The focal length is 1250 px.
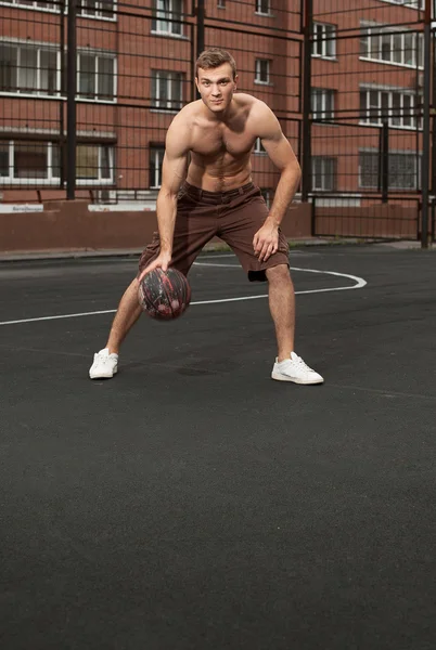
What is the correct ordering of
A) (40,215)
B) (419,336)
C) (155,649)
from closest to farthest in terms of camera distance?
(155,649) → (419,336) → (40,215)

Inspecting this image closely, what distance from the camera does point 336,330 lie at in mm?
9703

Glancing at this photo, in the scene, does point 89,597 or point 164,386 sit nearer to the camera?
point 89,597

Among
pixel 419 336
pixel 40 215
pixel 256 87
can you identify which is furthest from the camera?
pixel 256 87

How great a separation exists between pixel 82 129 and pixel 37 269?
6.93m

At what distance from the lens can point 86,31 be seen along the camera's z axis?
35750 millimetres

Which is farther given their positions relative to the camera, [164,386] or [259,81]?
[259,81]

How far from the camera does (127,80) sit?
25609 mm

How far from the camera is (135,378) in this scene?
7398 mm

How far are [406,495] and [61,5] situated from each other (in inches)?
659

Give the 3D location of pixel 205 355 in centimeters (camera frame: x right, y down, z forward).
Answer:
(-8, 21, 834)

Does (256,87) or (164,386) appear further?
(256,87)

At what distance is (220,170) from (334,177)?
20.3m

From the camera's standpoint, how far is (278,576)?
3654mm

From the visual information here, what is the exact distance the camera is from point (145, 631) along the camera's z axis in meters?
3.20

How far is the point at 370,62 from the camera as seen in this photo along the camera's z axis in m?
48.5

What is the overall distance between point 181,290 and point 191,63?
15.7m

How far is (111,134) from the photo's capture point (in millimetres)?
21672

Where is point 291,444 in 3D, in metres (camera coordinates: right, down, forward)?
(0.32, 0.53, 5.54)

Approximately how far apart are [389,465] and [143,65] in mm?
25187

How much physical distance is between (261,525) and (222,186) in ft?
12.1

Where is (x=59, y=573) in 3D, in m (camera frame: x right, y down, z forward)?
(-0.47, 0.73, 3.68)

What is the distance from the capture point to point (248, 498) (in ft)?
15.0
